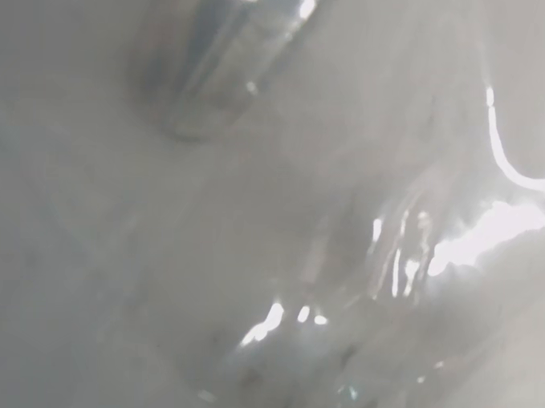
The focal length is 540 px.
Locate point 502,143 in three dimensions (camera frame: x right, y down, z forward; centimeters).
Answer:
(4.4, -1.1, 9.5)

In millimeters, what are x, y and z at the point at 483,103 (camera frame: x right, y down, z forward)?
(38, -17, 90)

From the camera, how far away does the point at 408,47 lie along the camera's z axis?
82 mm

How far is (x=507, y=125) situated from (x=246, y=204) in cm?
5.1

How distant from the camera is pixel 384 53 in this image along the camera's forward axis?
3.17 inches

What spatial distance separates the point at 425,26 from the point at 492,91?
0.019 m

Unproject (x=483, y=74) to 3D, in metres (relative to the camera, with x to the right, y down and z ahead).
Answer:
(0.037, -0.021, 0.089)

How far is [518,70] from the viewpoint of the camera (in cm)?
9.2

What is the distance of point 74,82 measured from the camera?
2.70 inches

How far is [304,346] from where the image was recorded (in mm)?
92

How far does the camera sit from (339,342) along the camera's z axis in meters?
0.094

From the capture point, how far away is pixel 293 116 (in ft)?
0.260

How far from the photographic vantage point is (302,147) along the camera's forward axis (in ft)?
0.267

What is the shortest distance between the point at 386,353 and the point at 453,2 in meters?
0.060

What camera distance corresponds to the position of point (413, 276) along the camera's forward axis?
0.316 ft
